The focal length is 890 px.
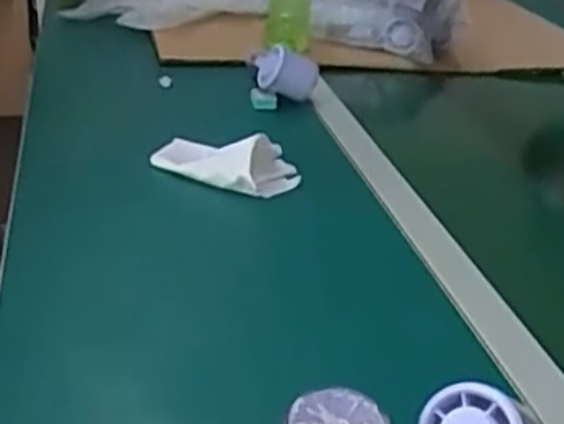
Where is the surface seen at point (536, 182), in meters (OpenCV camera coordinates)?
(0.481, -0.058, 1.713)

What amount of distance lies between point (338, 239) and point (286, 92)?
266 mm

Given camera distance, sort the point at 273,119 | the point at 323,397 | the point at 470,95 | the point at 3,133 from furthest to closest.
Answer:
the point at 470,95, the point at 3,133, the point at 273,119, the point at 323,397

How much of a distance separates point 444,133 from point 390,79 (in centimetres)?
20.9

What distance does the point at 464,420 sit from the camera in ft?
1.583

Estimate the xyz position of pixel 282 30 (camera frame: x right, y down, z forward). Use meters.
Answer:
(0.000, -0.271, 1.318)

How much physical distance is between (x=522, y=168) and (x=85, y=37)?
0.828 metres

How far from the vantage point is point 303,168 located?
926 mm

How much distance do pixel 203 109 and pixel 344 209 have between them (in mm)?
316

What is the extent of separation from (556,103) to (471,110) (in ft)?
0.436

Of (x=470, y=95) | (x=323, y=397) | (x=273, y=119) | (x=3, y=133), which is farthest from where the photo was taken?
(x=470, y=95)

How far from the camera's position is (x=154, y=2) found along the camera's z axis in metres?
1.415

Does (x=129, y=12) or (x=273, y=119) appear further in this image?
(x=129, y=12)

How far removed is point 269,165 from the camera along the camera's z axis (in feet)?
2.929

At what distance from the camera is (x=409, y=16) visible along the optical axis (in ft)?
4.402

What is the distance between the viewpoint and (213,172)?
874 millimetres

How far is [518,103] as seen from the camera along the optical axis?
144.1 cm

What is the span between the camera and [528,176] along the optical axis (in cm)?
170.0

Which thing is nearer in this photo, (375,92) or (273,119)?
(273,119)

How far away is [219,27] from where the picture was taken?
1.403 meters

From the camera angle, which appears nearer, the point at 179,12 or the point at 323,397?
the point at 323,397

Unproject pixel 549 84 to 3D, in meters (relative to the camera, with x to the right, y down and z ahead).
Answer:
(0.412, -0.197, 1.385)

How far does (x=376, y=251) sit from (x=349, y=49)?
567 millimetres
